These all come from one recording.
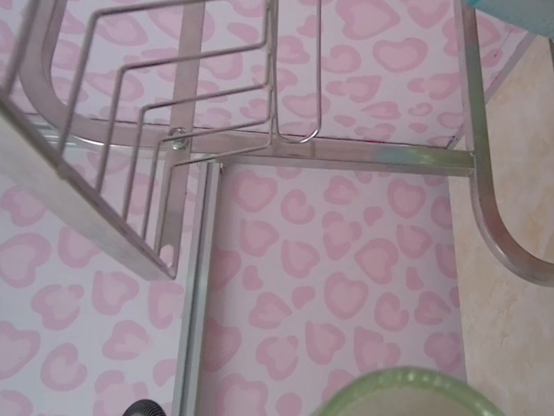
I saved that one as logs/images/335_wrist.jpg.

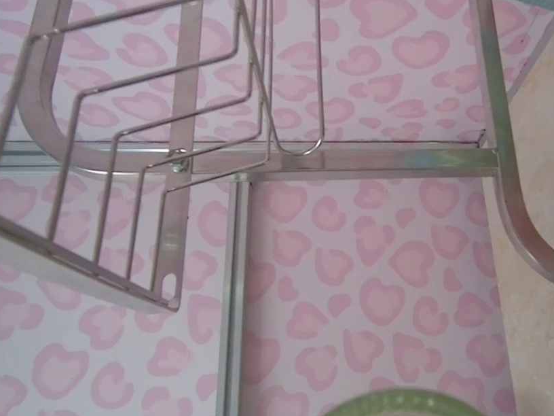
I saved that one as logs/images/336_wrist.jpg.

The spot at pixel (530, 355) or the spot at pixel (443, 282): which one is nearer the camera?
The spot at pixel (530, 355).

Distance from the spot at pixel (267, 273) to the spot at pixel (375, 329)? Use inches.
7.4 inches.

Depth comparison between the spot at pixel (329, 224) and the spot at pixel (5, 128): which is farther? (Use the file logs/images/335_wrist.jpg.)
The spot at pixel (329, 224).

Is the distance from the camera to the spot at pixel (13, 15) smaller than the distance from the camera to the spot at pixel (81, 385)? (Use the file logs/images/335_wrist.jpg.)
Yes.

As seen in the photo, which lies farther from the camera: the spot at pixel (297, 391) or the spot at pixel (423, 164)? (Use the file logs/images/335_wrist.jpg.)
The spot at pixel (297, 391).

